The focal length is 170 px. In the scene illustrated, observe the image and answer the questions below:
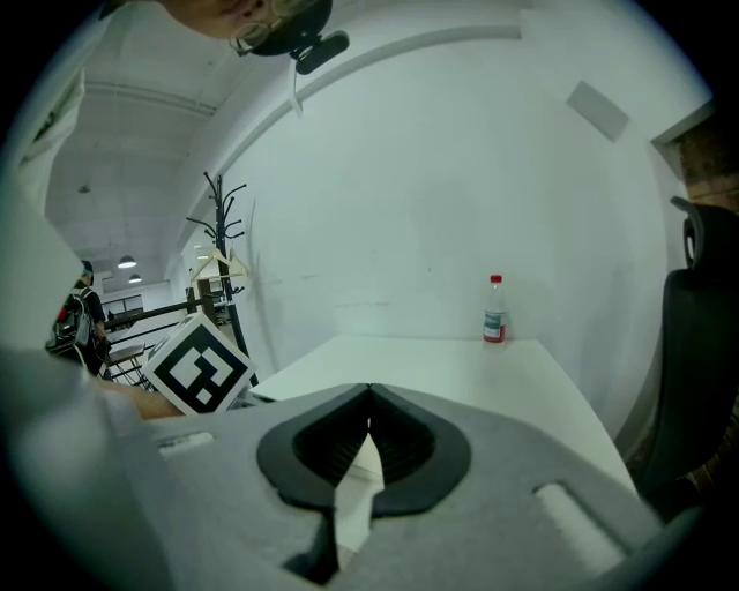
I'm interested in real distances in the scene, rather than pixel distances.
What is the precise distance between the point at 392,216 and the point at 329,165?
42.8 cm

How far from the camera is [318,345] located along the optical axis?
0.93 meters

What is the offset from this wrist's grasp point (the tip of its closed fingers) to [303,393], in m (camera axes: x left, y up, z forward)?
(0.174, -0.218, 0.312)

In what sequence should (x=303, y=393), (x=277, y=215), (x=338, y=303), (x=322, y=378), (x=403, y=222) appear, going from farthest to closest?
(x=277, y=215), (x=338, y=303), (x=403, y=222), (x=322, y=378), (x=303, y=393)

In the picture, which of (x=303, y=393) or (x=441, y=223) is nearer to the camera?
(x=303, y=393)

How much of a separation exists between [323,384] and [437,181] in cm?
76.0

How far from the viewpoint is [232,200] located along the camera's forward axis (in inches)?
29.35

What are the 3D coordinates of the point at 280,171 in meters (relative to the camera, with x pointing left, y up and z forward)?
(0.548, 0.747, 0.868)

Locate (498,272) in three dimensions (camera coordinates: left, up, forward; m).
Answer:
(-0.429, 0.068, 0.502)

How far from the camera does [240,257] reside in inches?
47.18

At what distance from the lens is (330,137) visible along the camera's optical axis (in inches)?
26.95

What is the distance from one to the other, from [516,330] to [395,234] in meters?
0.56

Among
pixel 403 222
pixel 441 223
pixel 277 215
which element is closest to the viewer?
pixel 441 223

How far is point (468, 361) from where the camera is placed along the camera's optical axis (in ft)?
1.46

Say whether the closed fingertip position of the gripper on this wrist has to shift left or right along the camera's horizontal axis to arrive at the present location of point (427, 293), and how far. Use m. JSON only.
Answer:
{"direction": "right", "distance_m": 0.221}

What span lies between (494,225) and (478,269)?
0.16 m

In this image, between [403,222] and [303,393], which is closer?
[303,393]

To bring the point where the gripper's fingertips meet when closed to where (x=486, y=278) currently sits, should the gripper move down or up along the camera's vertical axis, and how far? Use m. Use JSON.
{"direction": "up", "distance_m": 0.102}

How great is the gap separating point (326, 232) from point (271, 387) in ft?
2.18

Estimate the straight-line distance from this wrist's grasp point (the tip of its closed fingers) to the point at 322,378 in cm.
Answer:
45.0

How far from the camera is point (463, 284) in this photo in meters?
0.56

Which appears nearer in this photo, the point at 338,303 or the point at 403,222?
the point at 403,222

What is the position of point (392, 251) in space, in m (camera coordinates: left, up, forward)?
(-0.086, 0.163, 0.657)

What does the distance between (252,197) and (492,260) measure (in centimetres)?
148.6

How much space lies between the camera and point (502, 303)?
16.57 inches

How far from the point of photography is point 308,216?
81.2 centimetres

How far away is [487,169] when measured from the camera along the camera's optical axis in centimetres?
45.3
